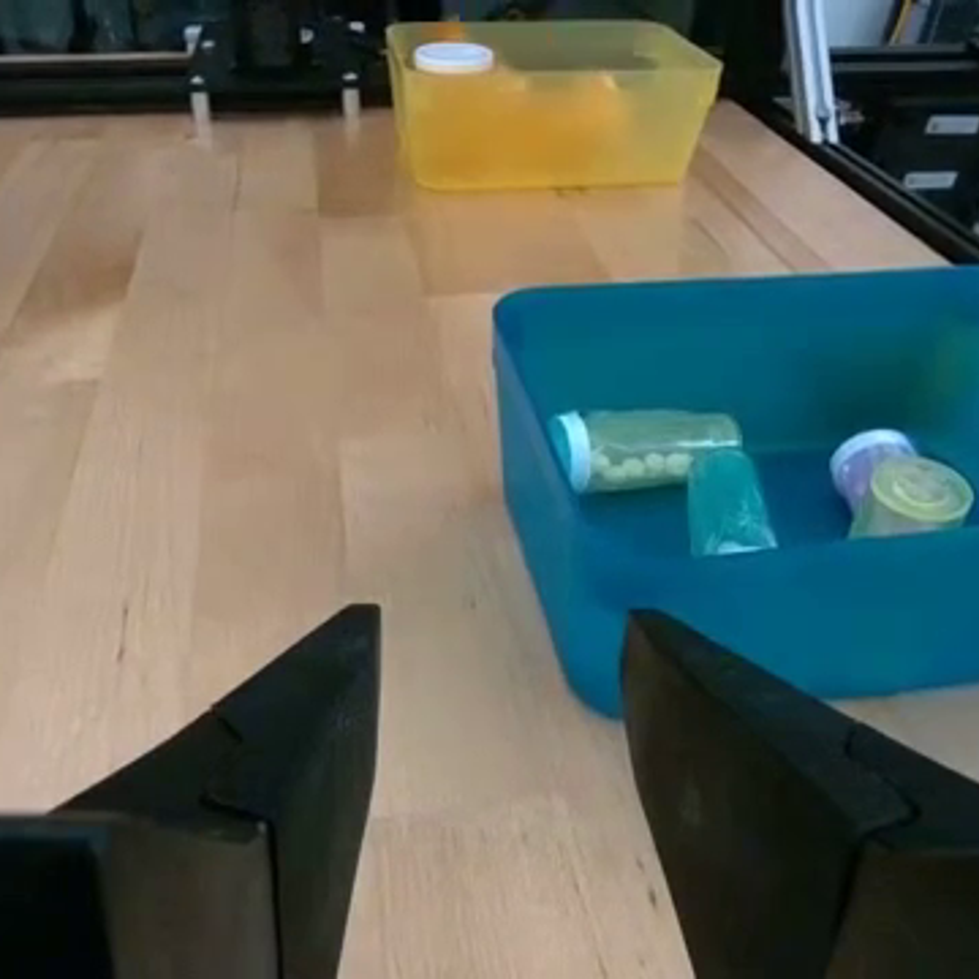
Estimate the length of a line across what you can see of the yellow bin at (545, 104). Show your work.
Real span: about 18.3 cm
Opposite edges: (395, 106), (711, 106)
Span in pixels = 711 - 395 = 316 px
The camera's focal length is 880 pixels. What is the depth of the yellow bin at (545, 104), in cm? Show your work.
Distance = focal length * real span / span in pixels = 880 * 18.3 / 316 = 51.0 cm
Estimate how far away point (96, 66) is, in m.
0.650
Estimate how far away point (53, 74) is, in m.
0.640
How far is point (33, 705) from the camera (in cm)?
23.4
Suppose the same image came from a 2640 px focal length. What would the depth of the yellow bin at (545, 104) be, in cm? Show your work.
Distance = focal length * real span / span in pixels = 2640 * 18.3 / 316 = 152.9 cm
